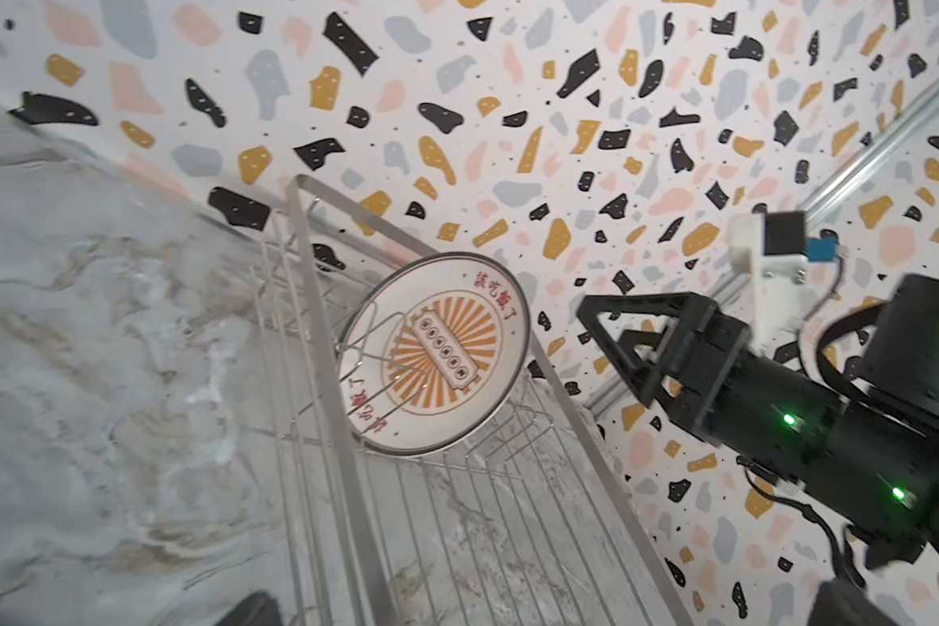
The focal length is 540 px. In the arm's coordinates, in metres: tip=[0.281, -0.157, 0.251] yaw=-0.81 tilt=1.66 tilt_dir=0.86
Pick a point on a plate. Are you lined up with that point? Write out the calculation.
Plate: at (435, 339)
Going straight down, the gripper lands: below the picture
Gap right in the picture ~ -0.004 m
Gap up in the picture ~ 0.334 m
Picture right, in the arm's axes = (cos(yaw), sin(yaw)) = (cos(-0.81), sin(-0.81)) = (0.689, -0.724)
Picture up, in the arm's axes = (-sin(yaw), cos(yaw)) = (0.724, 0.689)
Move = gap right * picture right + gap up * picture up = -0.004 * (0.689, -0.724) + 0.334 * (0.724, 0.689) = (0.239, 0.233) m
Goal = tip + move = (0.281, -0.157) + (0.239, 0.233) = (0.520, 0.076) m
Length of the move = sqrt(0.239**2 + 0.233**2) = 0.334 m
Lined up (within 0.02 m)? 0.334 >= 0.02, so no
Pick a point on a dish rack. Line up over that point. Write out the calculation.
Dish rack: at (487, 602)
Going straight down, the gripper lands: below the picture
Gap right in the picture ~ 0.156 m
Gap up in the picture ~ 0.261 m
Picture right, in the arm's axes = (cos(yaw), sin(yaw)) = (cos(-0.81), sin(-0.81)) = (0.689, -0.724)
Picture up, in the arm's axes = (-sin(yaw), cos(yaw)) = (0.724, 0.689)
Move = gap right * picture right + gap up * picture up = 0.156 * (0.689, -0.724) + 0.261 * (0.724, 0.689) = (0.296, 0.067) m
Goal = tip + move = (0.281, -0.157) + (0.296, 0.067) = (0.577, -0.090) m
Length of the move = sqrt(0.296**2 + 0.067**2) = 0.303 m
Lined up already (within 0.02 m)? 0.303 >= 0.02, so no
